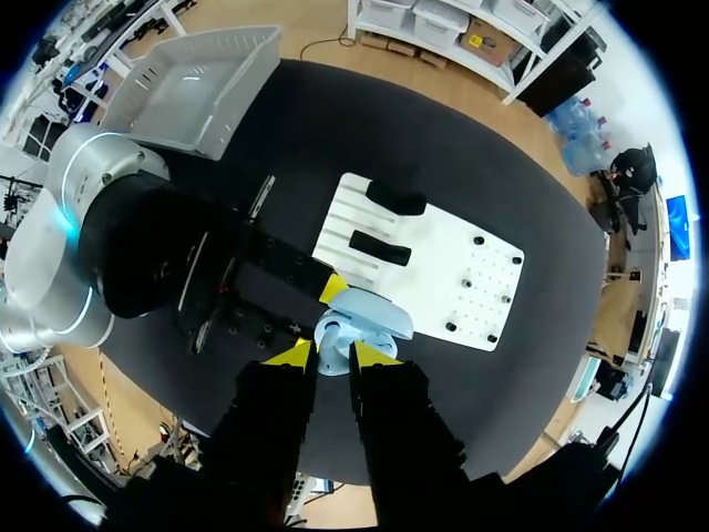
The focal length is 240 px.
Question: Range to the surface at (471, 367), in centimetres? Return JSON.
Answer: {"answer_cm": 28.4}

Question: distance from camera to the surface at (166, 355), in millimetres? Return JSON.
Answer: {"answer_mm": 287}

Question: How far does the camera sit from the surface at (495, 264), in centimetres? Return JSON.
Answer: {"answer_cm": 27.9}

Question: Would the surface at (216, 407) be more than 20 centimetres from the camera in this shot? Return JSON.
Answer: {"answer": true}

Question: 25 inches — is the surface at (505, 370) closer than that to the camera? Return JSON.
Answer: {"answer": true}

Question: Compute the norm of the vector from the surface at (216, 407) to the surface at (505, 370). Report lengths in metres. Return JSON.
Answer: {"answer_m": 0.478}

